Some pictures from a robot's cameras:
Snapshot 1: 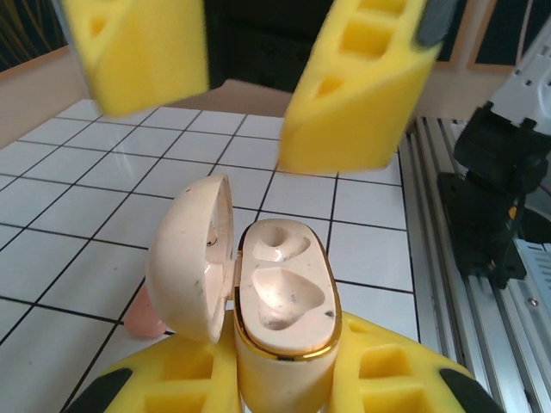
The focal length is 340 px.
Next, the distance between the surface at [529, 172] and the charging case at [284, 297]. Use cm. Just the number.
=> 38.2
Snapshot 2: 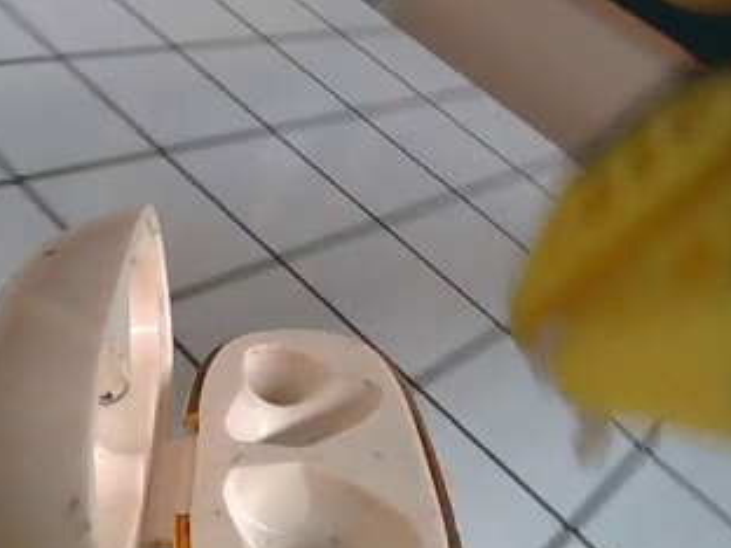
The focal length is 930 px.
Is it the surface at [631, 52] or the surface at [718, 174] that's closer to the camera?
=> surface at [718, 174]
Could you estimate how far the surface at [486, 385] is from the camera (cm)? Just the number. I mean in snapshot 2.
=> 49.6
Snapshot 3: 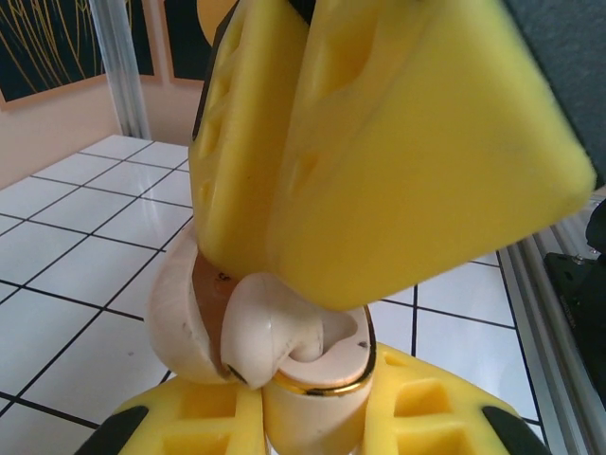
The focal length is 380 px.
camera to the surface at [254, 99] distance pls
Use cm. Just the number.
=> 7.2
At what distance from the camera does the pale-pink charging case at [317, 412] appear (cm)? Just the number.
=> 6.1
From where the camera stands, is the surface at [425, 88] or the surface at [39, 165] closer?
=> surface at [425, 88]
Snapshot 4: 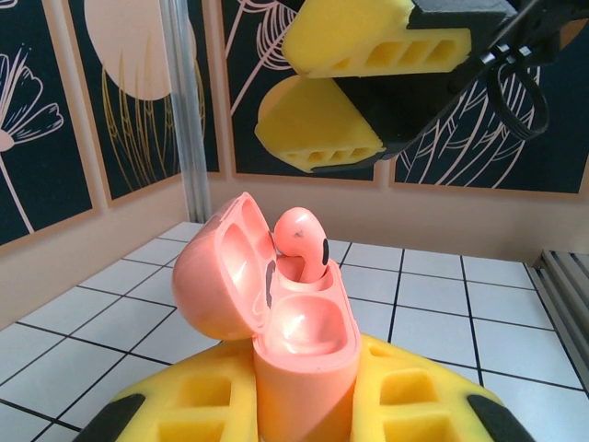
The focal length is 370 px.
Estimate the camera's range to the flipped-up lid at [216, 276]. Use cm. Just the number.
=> 7.0
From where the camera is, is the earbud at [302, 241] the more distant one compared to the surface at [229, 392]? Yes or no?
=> yes
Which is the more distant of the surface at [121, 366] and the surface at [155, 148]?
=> surface at [155, 148]
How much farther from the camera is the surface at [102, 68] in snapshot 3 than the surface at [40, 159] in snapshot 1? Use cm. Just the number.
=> 11.0
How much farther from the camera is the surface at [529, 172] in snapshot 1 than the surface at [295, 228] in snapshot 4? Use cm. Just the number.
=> 24.5
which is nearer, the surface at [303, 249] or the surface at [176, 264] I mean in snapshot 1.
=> surface at [176, 264]
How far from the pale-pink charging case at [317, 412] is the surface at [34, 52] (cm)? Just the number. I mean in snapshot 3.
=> 71.0
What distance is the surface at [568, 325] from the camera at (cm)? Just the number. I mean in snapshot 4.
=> 49.5
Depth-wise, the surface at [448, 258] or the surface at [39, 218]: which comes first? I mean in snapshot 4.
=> surface at [39, 218]
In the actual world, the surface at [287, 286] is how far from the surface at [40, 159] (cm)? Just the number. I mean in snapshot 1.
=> 65.8
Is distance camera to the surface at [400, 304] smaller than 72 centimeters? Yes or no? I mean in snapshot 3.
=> yes
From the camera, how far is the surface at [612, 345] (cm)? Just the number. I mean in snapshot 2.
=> 16.3
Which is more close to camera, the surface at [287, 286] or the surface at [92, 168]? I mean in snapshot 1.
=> surface at [287, 286]
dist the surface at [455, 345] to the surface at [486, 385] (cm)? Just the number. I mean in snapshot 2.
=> 3.0
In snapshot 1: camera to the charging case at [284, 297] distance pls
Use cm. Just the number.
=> 7.5
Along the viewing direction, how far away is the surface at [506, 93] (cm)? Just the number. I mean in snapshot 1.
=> 34.4
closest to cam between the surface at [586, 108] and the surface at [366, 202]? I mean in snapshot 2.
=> surface at [366, 202]
